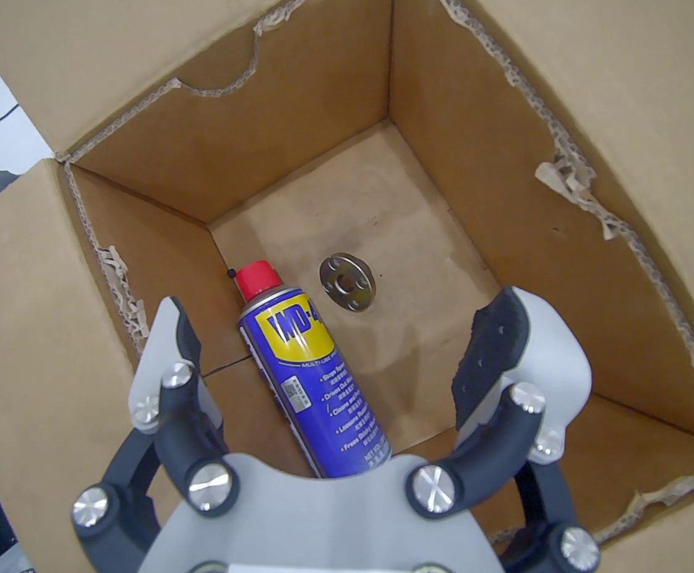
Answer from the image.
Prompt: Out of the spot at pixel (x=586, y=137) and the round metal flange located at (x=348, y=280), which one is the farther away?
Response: the round metal flange located at (x=348, y=280)

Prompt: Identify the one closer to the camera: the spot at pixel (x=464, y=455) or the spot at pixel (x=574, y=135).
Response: the spot at pixel (x=464, y=455)

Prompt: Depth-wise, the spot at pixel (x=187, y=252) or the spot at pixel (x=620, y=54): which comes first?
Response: the spot at pixel (x=620, y=54)

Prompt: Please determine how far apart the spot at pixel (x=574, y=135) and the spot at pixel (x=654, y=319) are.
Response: about 9.2 cm

